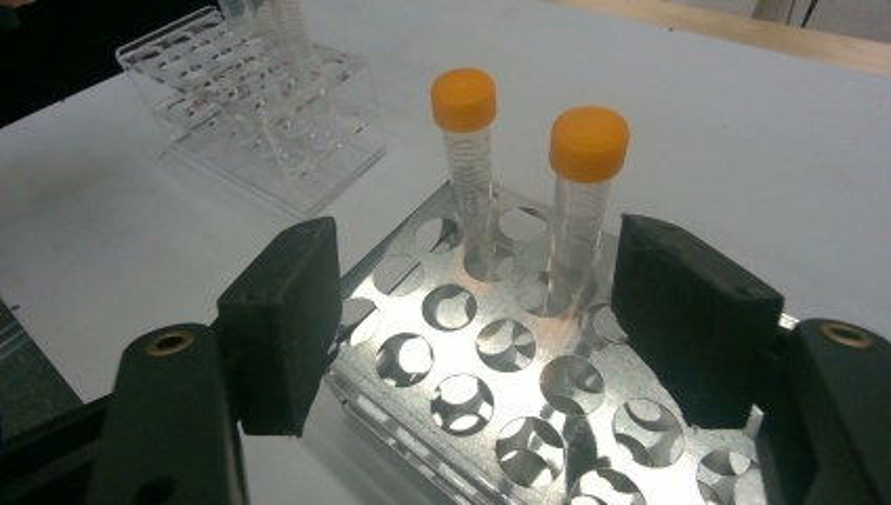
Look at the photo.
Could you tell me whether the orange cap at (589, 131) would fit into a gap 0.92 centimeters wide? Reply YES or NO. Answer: NO
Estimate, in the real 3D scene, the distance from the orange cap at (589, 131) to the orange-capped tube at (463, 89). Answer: About 4.3 centimeters apart.
